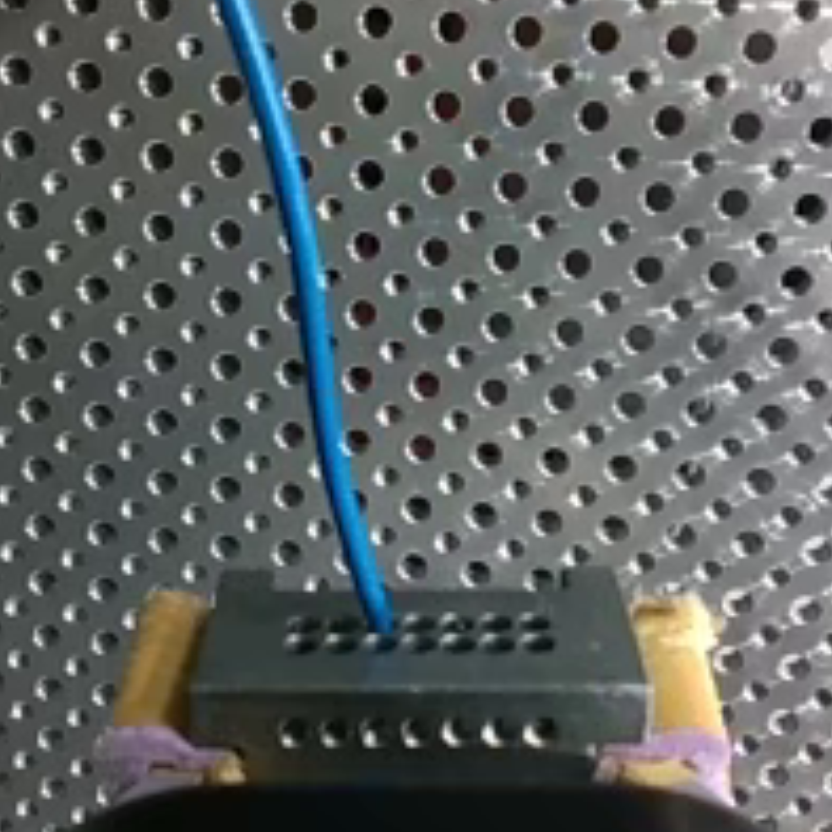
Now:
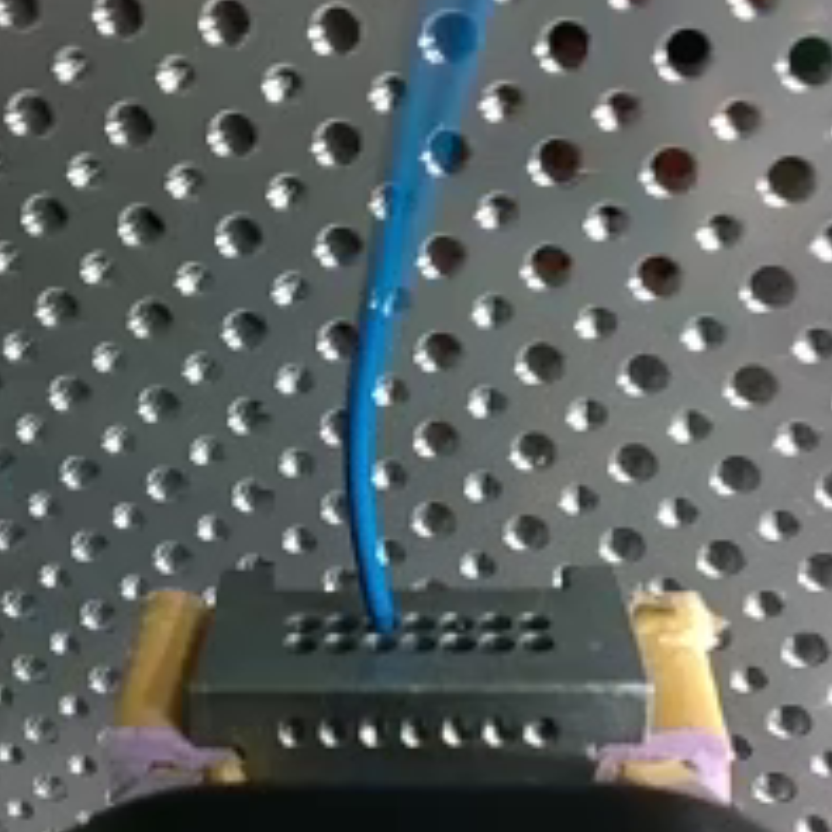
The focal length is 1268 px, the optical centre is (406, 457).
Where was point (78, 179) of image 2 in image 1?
out of view
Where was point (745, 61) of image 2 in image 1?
hidden
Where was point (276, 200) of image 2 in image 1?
[68, 670]
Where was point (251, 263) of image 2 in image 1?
[54, 703]
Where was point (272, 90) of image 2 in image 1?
[66, 616]
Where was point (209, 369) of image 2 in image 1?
[29, 758]
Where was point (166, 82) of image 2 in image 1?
[6, 610]
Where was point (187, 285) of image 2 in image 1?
[16, 713]
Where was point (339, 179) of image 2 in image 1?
[104, 661]
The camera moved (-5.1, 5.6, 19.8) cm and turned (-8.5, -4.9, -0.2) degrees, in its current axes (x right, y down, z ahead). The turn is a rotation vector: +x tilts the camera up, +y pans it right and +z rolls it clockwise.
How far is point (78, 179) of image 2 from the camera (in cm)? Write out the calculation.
Match in image 1: out of view, so can't triangulate
Depth by eye ~ 24.8 cm
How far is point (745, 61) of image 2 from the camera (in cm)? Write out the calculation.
Match in image 1: hidden, so can't triangulate
Depth by eye ~ 21.3 cm
